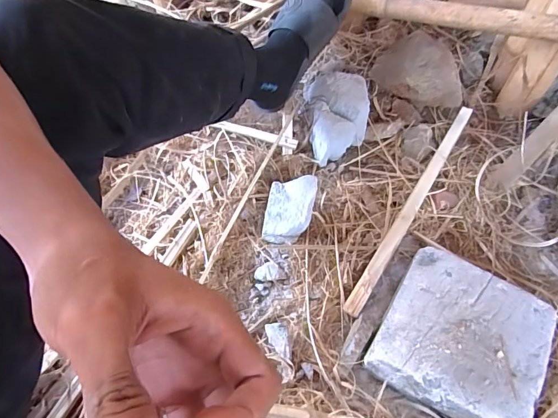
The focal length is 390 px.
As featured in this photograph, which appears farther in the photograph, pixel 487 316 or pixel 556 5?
pixel 556 5

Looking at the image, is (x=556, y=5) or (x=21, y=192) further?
(x=556, y=5)

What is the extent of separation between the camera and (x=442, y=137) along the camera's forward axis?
2.686ft

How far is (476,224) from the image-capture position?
702 mm

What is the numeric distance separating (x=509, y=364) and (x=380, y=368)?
0.162 meters

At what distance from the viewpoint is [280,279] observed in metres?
0.633

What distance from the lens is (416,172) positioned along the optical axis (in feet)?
2.478

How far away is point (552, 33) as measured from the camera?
2.215 feet

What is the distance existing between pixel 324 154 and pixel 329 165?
0.028 m

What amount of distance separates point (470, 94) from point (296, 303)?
2.151 ft

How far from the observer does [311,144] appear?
77.8cm

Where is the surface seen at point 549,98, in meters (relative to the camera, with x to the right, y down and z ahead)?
(0.633, -0.260, 0.898)

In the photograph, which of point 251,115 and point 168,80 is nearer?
point 168,80

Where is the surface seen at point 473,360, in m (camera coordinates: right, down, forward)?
(0.248, 0.193, 0.491)

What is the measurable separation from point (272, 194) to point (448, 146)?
1.240 feet

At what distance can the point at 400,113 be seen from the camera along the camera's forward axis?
840 mm

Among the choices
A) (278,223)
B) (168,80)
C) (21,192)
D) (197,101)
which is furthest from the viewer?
(278,223)

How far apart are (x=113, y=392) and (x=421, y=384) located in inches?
17.75

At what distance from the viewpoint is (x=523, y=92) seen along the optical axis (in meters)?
0.823

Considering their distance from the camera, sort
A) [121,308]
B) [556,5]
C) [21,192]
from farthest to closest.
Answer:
[556,5], [21,192], [121,308]

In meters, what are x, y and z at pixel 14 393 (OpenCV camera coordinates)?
(-0.246, 0.172, 0.370)

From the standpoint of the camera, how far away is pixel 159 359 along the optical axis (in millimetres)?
197

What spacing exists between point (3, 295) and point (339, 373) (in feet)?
1.329
